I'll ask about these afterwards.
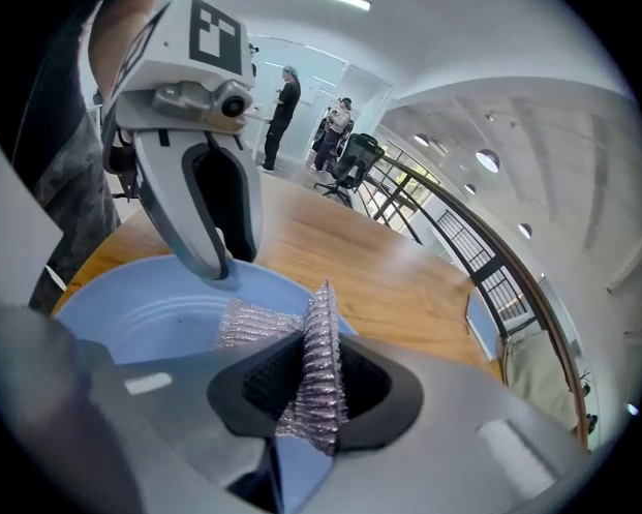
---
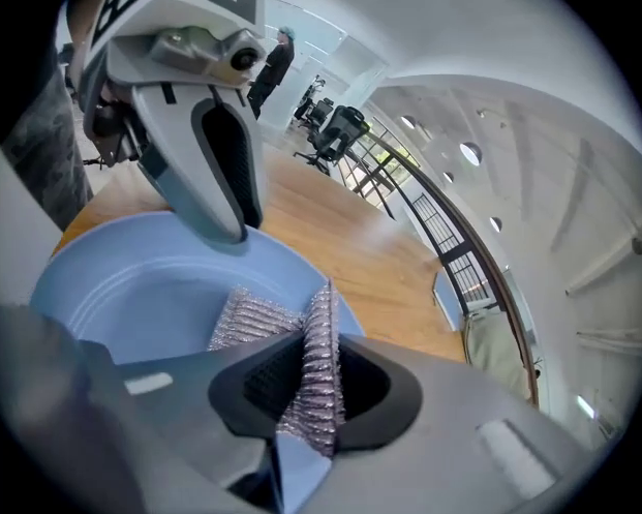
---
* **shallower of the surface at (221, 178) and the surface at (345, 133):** the surface at (221, 178)
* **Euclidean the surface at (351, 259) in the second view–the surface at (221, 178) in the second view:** 187 millimetres
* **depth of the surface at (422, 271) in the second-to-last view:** 324 millimetres
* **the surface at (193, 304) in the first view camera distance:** 93 millimetres
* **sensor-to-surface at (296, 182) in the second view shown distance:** 258 millimetres
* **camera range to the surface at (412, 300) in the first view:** 234 millimetres
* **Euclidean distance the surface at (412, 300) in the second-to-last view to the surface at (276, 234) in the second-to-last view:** 238 millimetres
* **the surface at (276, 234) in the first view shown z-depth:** 201 millimetres
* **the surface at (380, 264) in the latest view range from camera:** 271 millimetres
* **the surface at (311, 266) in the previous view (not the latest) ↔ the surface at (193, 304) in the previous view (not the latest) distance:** 128 millimetres
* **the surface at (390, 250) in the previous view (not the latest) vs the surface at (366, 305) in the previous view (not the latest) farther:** the surface at (390, 250) in the previous view (not the latest)
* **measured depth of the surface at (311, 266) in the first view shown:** 188 millimetres
